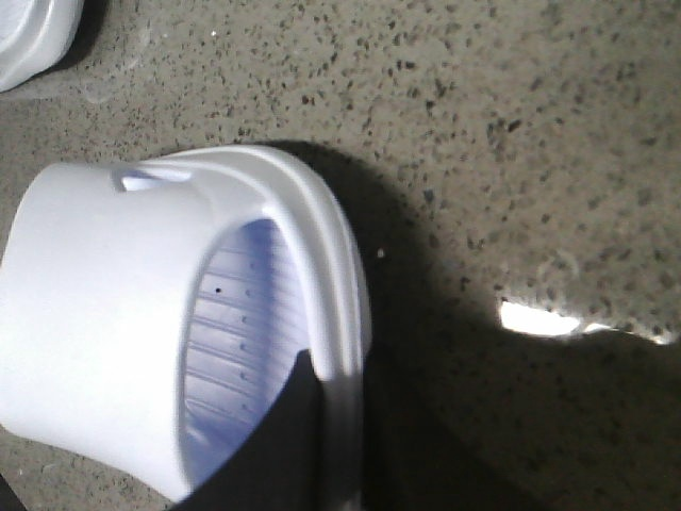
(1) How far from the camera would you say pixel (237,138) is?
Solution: About 18.2 centimetres.
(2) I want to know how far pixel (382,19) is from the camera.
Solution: It's roughly 14.1 centimetres from the lens.
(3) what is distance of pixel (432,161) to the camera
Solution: The depth is 13.1 centimetres.
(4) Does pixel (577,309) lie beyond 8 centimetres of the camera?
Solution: yes
